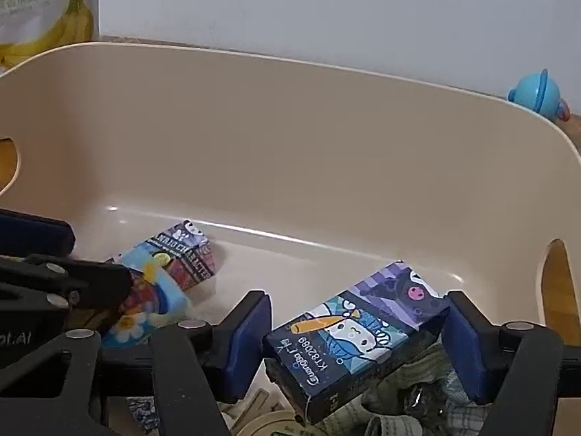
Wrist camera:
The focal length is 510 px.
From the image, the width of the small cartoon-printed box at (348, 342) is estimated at 24 millimeters.
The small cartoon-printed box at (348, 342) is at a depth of 123 millimeters.
